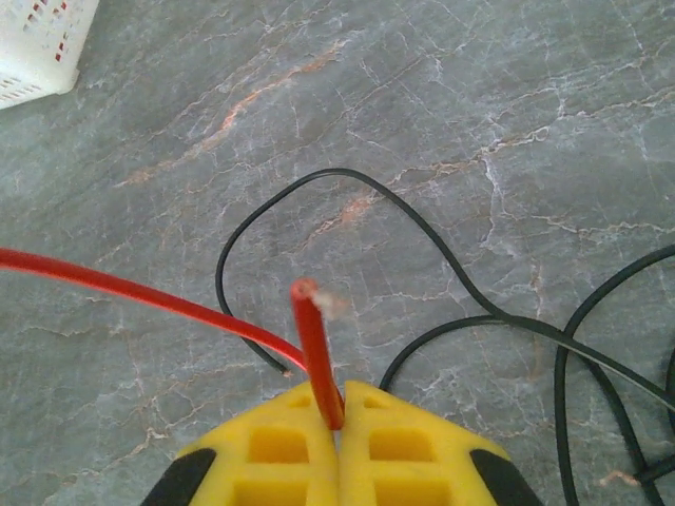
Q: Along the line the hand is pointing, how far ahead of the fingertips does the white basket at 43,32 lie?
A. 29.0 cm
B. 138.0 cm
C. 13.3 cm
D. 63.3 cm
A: A.
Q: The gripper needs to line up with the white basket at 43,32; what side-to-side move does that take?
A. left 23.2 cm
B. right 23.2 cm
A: A.
